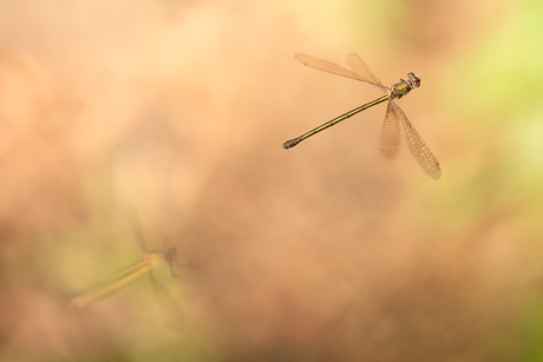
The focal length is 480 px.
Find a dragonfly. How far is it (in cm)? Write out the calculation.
Position in the image: (390, 116)
Endpoints: (295, 54), (440, 169)
Size in the image = sqrt((440 - 295)^2 + (169 - 54)^2) = 185 px
Real size ≈ 5.0 cm
Depth = focal length * real size / size in the image = 480 * 5.0 / 185 = 13.0 cm
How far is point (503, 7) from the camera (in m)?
0.130
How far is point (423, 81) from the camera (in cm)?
13.4
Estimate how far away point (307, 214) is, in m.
0.139
